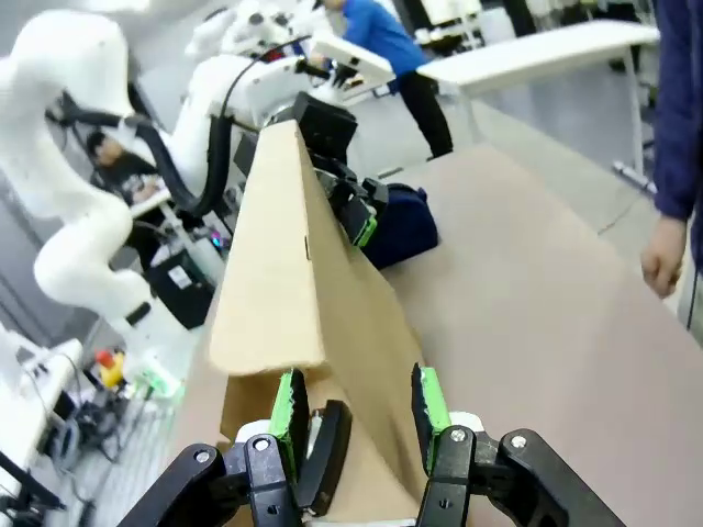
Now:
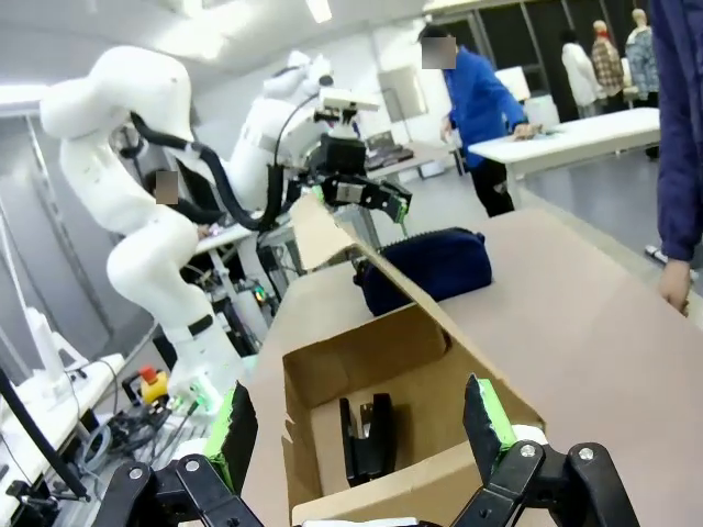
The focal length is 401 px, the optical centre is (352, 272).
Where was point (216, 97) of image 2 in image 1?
[157, 39]
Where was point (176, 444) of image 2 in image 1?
[139, 430]
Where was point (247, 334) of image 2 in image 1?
[209, 283]
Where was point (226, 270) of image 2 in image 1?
[179, 221]
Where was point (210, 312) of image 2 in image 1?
[146, 298]
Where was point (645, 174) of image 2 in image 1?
[609, 85]
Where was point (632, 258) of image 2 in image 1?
[598, 175]
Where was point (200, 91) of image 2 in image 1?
[140, 37]
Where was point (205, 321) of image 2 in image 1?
[143, 308]
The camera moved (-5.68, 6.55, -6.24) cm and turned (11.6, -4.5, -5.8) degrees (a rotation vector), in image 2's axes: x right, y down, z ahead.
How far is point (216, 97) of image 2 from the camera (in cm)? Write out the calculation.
Same point in image 1: (157, 39)
Lens distortion: too large to triangulate
Depth by eye ≈ 519.4 cm
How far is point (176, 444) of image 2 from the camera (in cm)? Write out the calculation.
Same point in image 1: (139, 430)
Lens distortion: too large to triangulate
Depth by eye ≈ 70.1 cm
